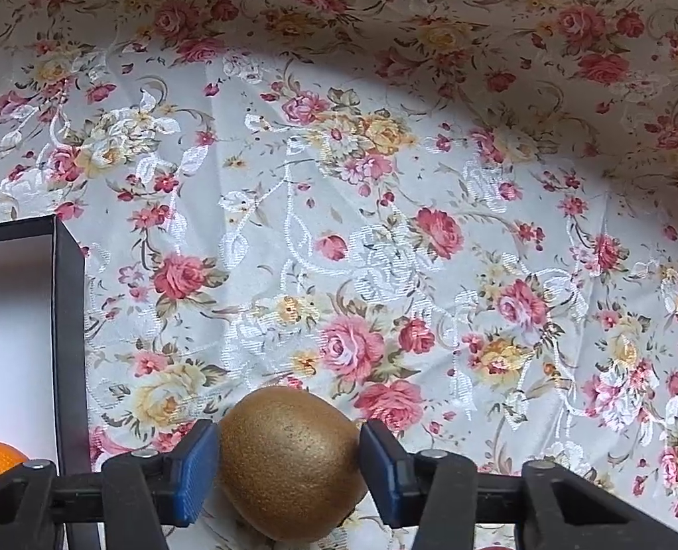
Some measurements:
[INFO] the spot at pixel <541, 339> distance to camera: 0.224 m
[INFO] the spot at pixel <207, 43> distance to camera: 0.260 m
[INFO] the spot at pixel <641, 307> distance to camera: 0.244 m
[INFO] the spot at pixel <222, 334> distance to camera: 0.199 m
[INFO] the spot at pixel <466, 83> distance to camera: 0.273 m
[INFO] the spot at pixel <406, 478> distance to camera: 0.101 m
